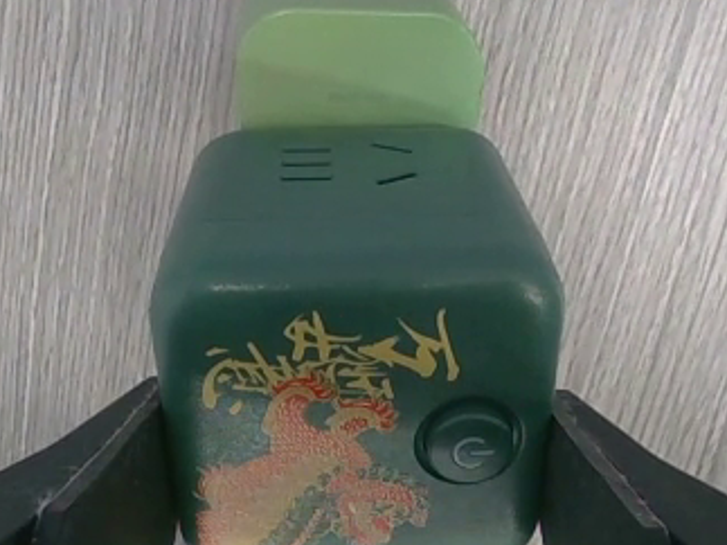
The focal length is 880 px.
Straight-line distance, the point at [120, 514] to the dark green cube near [354, 323]: 1.5 in.
Straight-line distance, the point at [127, 138] to the point at [343, 68]: 4.3 in.
Straight-line distance, the point at [140, 161] to the point at [5, 37]: 1.9 in.
Straight-line distance, the point at [383, 379] to the point at [149, 50]: 6.1 in.
Behind the dark green cube near [354, 323], at a greater camera distance, sits the point at [127, 138], by 5.2 in.
The z-distance from the camera to the point at [343, 68] is 6.3 in.
Of the point at [140, 161] and the point at [120, 514], the one in front from the camera's view is the point at [120, 514].
Relative to the camera, the point at [5, 37] sits at a depth of 9.7 in.
